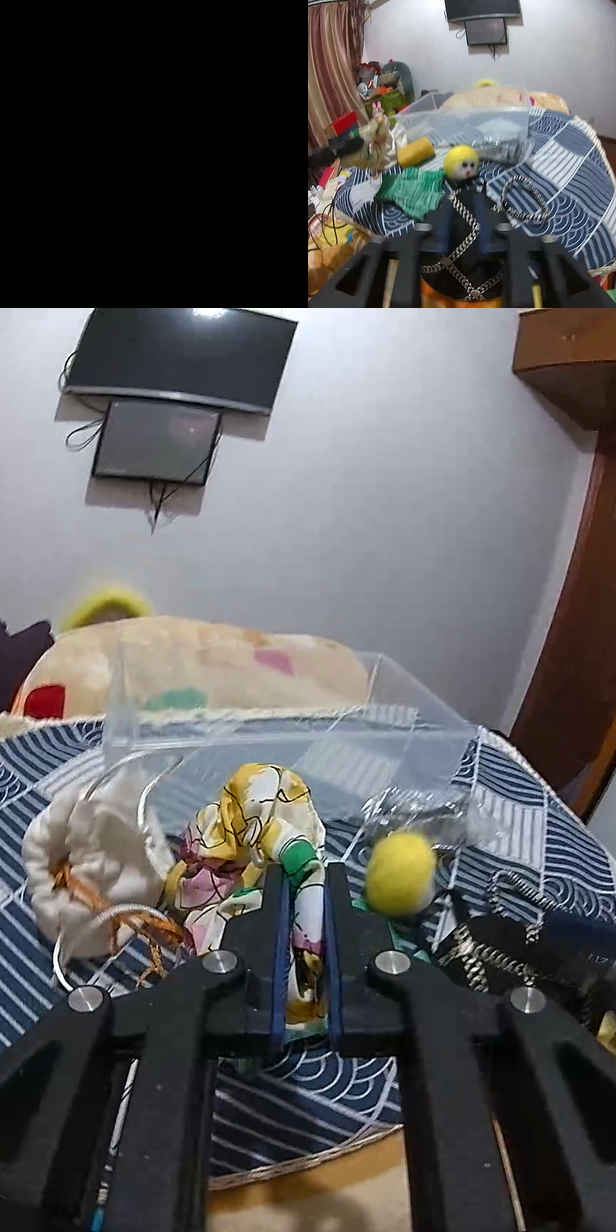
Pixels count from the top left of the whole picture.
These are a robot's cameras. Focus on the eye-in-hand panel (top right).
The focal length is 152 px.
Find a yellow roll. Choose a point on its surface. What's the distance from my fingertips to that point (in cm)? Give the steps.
Where the fingertips would meet: pixel (462, 203), depth ≈ 12.9 cm
Yellow roll: pixel (415, 151), depth ≈ 24.5 cm
Ahead = object depth - fingertip depth = 24.5 - 12.9 = 11.6 cm
Right of the fingertips ≈ -7.7 cm
Down from the fingertips ≈ -5.4 cm
Distance = sqrt(ahead^2 + right^2 + down^2) = sqrt(11.6^2 + (-7.7)^2 + (-5.4)^2) = 14.9 cm
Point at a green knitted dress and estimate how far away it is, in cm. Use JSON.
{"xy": [416, 193], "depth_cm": 18.0}
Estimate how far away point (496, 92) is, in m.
0.767
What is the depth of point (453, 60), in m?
1.362
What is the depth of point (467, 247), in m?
0.106
